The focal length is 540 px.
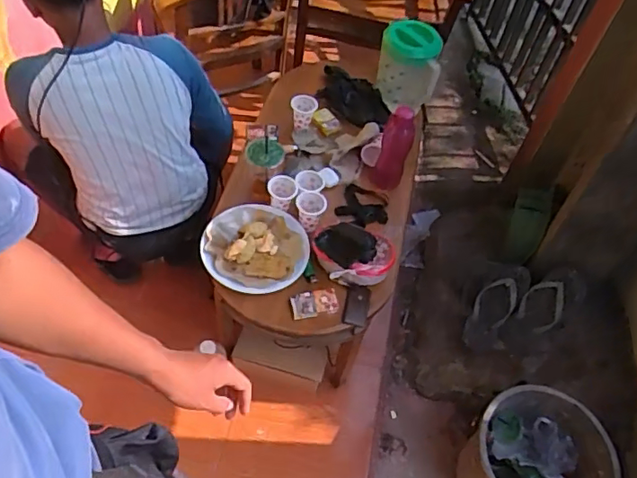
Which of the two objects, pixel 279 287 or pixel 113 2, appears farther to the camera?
pixel 113 2

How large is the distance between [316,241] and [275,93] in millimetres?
758

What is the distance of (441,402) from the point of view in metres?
1.627

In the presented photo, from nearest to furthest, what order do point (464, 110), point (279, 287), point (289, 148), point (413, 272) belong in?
point (279, 287) < point (289, 148) < point (413, 272) < point (464, 110)

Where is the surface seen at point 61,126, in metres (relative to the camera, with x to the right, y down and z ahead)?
(-0.574, -0.252, 1.208)

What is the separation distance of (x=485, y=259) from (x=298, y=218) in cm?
71.5

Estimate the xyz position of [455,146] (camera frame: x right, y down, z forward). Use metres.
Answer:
(0.552, -0.370, 2.170)

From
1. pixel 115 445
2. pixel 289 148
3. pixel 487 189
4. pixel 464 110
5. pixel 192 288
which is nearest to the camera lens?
pixel 115 445

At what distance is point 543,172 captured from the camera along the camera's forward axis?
5.697 feet

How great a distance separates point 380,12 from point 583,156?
99.4 centimetres

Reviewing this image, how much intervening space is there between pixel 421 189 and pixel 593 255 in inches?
31.92

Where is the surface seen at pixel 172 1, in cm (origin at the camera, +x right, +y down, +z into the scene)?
(-40.6, -65.8, 149.7)

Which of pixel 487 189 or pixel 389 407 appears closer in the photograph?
pixel 389 407

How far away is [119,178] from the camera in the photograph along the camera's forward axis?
1.295 metres

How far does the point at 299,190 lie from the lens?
130.0 cm

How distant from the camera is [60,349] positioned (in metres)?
0.531

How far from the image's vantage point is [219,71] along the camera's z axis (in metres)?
1.833

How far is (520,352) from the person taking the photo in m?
1.560

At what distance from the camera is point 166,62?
1.309m

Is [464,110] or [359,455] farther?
[464,110]

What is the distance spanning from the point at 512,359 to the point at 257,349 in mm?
741

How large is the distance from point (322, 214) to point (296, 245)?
98 mm

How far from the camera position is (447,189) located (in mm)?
2101
